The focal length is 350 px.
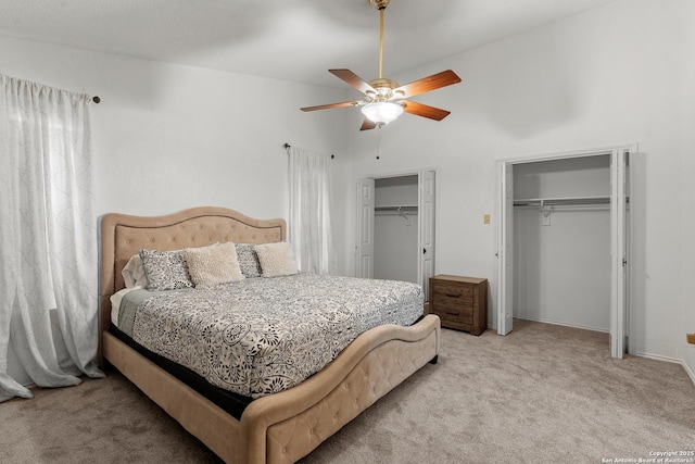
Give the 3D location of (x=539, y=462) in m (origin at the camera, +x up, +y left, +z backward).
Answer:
(-1.16, -0.97, -1.78)

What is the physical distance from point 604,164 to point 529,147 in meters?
0.85

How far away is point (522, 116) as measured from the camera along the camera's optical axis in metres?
3.92

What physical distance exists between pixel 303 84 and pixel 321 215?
177 centimetres

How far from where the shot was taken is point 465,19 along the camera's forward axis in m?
3.38

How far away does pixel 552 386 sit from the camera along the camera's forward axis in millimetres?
2629

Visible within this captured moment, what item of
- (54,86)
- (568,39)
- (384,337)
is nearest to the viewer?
(384,337)

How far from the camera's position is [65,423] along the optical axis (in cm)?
214

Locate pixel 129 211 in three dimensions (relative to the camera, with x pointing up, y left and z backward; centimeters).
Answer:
(19, 197, -320)

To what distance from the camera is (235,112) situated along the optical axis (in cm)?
401

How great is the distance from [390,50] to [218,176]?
238cm

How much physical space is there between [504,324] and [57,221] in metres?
4.27

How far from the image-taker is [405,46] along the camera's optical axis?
3893 millimetres

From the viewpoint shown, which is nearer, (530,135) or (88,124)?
(88,124)

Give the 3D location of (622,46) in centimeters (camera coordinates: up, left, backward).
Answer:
(176, -261, -334)

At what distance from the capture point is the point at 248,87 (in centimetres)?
411

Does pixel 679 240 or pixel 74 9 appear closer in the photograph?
pixel 74 9

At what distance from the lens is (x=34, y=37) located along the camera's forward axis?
266cm

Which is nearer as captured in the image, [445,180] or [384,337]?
[384,337]

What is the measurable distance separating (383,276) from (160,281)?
3.76m

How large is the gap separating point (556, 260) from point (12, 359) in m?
5.25

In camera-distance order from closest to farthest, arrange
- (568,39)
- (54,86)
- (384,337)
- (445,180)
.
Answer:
(384,337), (54,86), (568,39), (445,180)

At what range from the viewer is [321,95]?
4.93 m
